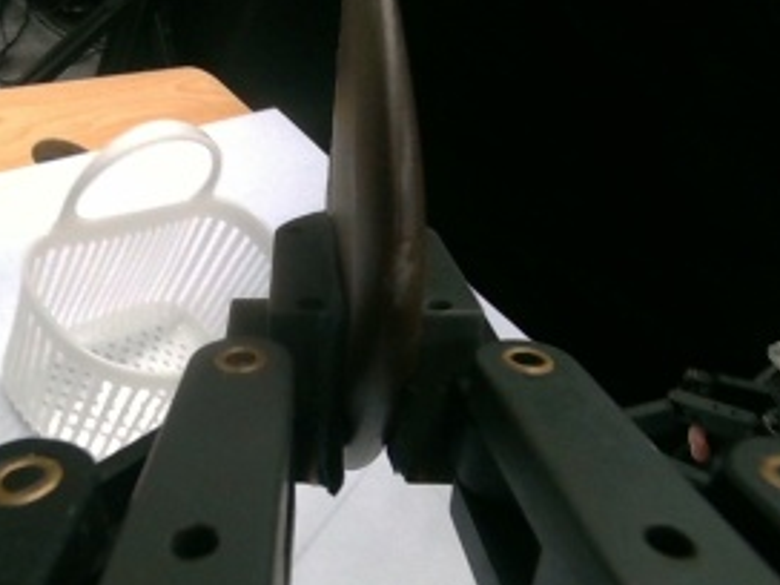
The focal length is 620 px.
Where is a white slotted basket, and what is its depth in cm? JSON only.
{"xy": [136, 276], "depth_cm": 33.9}
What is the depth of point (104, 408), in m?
0.264
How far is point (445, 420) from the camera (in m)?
0.091
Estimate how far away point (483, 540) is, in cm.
8.3
